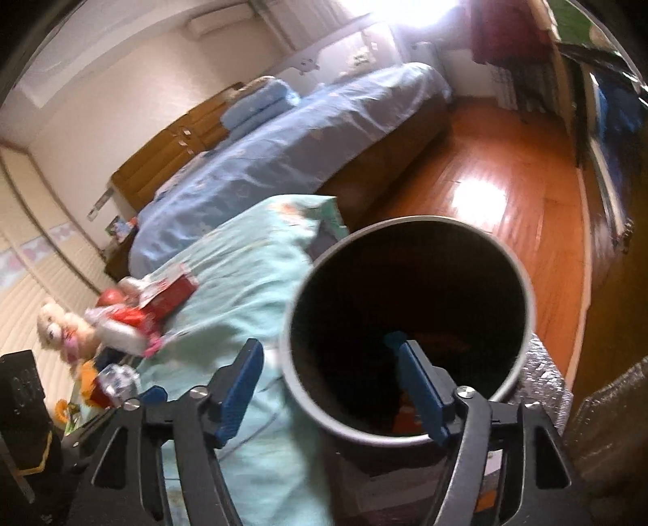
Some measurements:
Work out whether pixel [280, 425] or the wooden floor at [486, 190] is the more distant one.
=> wooden floor at [486, 190]
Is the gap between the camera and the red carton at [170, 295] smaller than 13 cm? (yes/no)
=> No
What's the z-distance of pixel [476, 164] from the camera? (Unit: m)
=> 0.912
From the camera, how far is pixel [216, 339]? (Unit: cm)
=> 19.2
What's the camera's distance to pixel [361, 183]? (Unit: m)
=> 0.844
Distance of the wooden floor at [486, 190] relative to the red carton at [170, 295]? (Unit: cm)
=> 103.3
